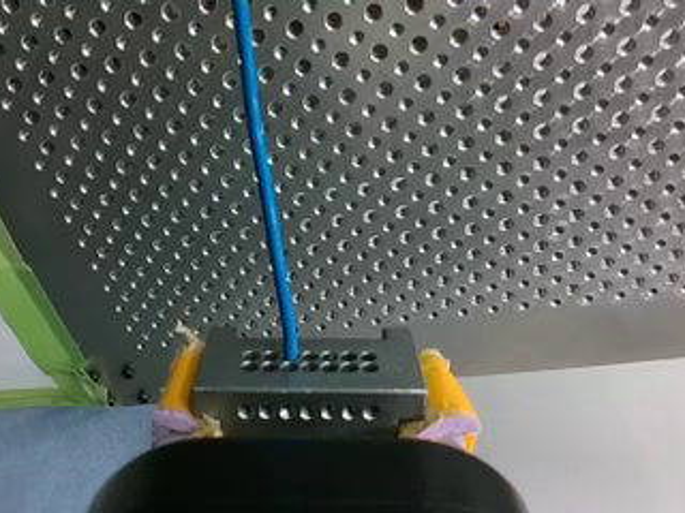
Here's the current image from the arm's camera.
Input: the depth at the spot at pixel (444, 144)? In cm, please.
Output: 35.4
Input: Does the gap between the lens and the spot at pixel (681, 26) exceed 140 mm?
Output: Yep.
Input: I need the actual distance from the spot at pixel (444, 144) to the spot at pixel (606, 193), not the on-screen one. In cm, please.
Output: 9.7
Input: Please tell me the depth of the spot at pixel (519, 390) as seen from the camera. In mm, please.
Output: 486
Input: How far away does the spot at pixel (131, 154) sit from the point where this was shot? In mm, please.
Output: 368
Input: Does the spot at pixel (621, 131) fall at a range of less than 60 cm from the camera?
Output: Yep.
